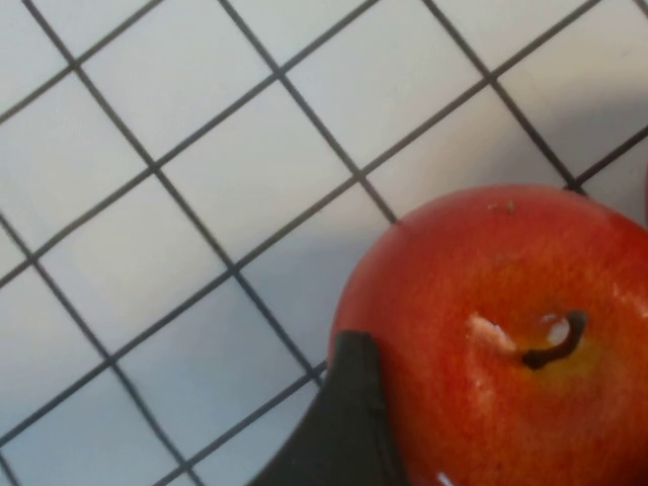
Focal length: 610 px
What depth would a depth sensor at the camera report for the stem @ (561, 349) (meters)? Digits only.
0.095

Find the depth of pixel (500, 342). I need it in meters. Digits only.
0.097

How far is pixel (453, 407) from the stem @ (561, 349) (meters)? Digits only.
0.019

